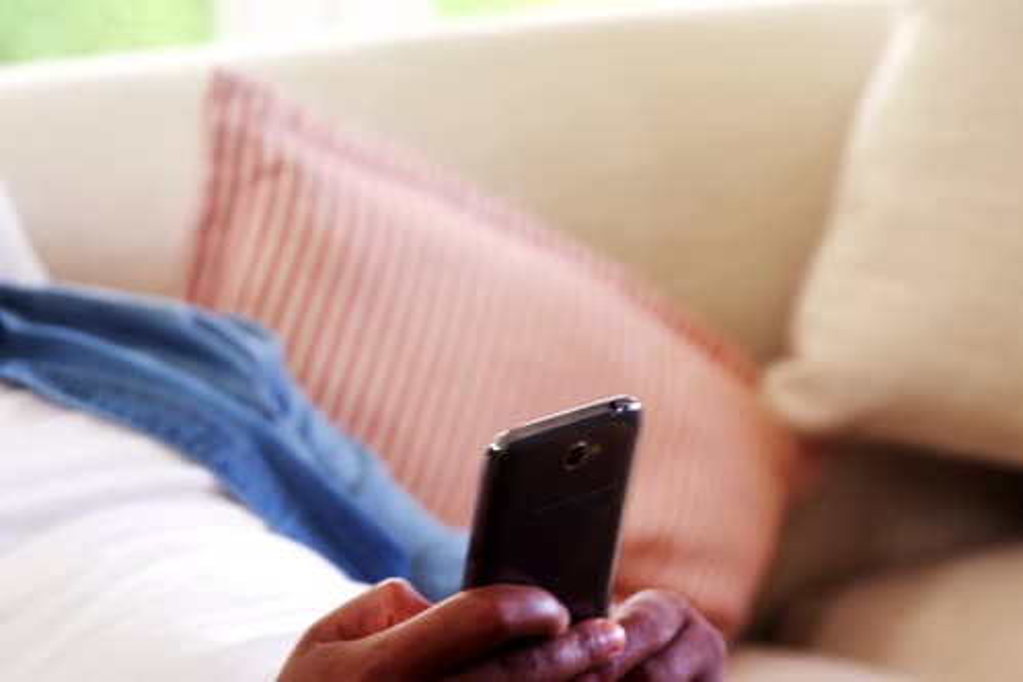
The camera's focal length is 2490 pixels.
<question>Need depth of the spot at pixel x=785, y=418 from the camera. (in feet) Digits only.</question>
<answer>6.6</answer>
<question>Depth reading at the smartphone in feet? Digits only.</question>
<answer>3.9</answer>
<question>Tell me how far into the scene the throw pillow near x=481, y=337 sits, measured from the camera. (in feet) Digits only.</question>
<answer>5.8</answer>
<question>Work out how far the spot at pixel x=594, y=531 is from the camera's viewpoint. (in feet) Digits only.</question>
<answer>4.0</answer>
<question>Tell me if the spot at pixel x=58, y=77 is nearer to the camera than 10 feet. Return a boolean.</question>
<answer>True</answer>
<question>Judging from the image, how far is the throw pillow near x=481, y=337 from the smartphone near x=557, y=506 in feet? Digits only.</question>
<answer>2.0</answer>
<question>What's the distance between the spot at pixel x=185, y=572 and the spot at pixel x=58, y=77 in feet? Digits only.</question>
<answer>1.9</answer>
